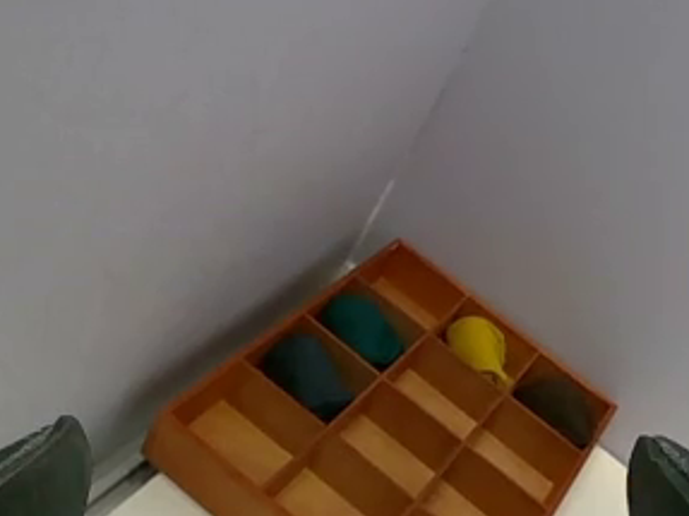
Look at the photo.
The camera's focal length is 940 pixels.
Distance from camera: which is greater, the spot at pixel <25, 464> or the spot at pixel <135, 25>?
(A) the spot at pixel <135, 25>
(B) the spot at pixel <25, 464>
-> A
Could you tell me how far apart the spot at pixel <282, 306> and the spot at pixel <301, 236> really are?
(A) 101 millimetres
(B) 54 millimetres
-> A
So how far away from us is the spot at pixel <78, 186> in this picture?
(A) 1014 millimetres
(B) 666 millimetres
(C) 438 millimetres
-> C
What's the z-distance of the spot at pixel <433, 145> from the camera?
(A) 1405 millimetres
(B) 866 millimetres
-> B
